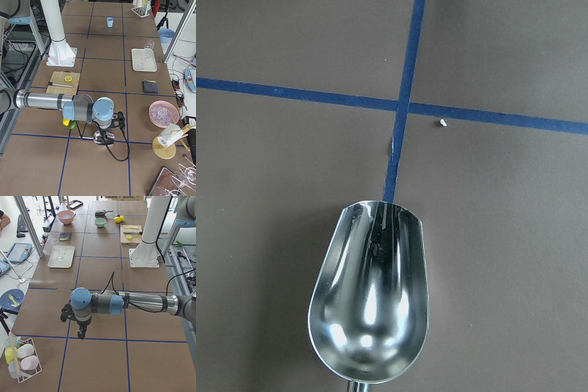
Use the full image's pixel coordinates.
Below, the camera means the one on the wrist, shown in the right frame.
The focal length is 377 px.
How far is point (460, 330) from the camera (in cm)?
33.6
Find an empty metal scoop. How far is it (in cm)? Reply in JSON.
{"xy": [369, 301], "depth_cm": 32.0}
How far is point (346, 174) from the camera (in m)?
0.353
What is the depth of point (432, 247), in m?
0.341
